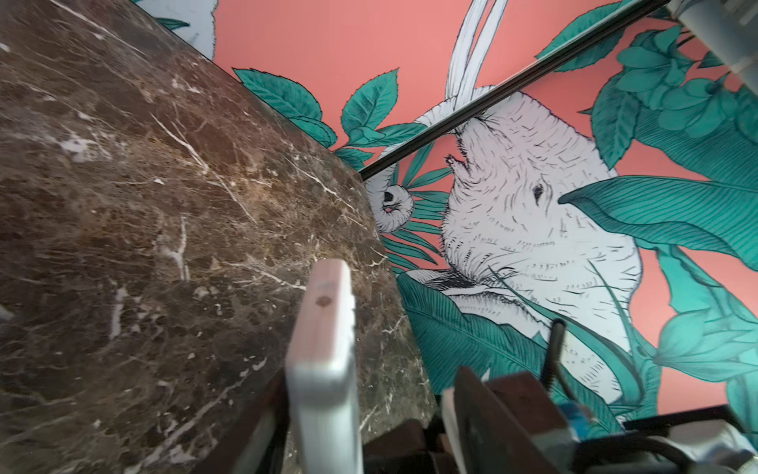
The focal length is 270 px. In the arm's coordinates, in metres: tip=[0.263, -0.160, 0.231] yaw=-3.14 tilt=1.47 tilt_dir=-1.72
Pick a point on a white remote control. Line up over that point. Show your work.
White remote control: at (319, 364)
Spot straight below the gripper: below the image
Gap right in the image ≈ -0.035 m
Gap up in the image ≈ -0.012 m, after correcting for the viewing angle (in raw pixels, the point is above the landing spot)
Image right, in the arm's axes = (cos(yaw), sin(yaw)) = (cos(-3.14), sin(-3.14)) = (-1.000, -0.002)
Image up, in the arm's axes = (-sin(yaw), cos(yaw)) = (0.002, -1.000)
Move = gap right × image right + gap up × image up = -0.035 × (-1.000, -0.002) + (-0.012) × (0.002, -1.000) = (0.035, 0.012) m
Target = tip + move = (0.263, -0.160) + (0.035, 0.012) = (0.298, -0.148) m
Distance to move = √(0.035² + 0.012²) = 0.037 m
Lined up already (within 0.02 m)? 0.037 ≥ 0.02, so no
